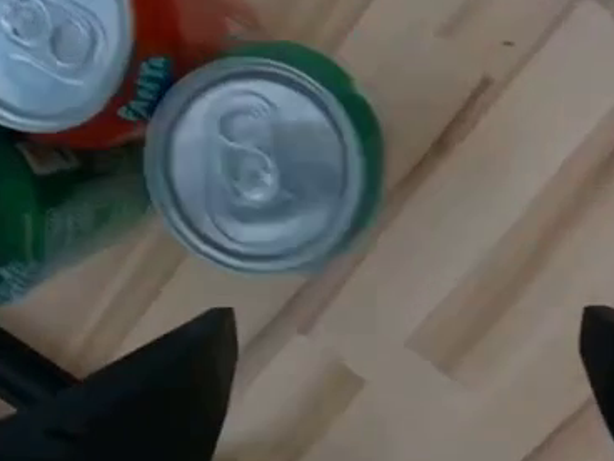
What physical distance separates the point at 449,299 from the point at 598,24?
5.59 inches

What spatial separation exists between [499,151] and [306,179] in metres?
0.142

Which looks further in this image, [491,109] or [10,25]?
[491,109]

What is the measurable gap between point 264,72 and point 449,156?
139 millimetres

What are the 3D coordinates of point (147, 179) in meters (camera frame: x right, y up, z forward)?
(-0.041, 0.013, 0.144)

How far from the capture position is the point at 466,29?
9.23 inches

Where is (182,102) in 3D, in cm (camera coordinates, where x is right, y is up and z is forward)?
(-3.0, 3.2, 13.8)

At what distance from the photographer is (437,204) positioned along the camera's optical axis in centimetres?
25.5

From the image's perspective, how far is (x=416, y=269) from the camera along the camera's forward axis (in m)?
0.264

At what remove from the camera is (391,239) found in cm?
26.3

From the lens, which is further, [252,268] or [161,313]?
[161,313]

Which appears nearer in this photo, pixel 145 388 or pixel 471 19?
pixel 145 388

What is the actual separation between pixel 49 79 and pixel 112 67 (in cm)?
1.7

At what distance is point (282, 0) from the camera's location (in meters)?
0.244

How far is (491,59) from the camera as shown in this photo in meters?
0.236

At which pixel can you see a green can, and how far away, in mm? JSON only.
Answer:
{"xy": [259, 159], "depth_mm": 137}

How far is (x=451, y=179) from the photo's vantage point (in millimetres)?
251

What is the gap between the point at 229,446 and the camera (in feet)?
1.004
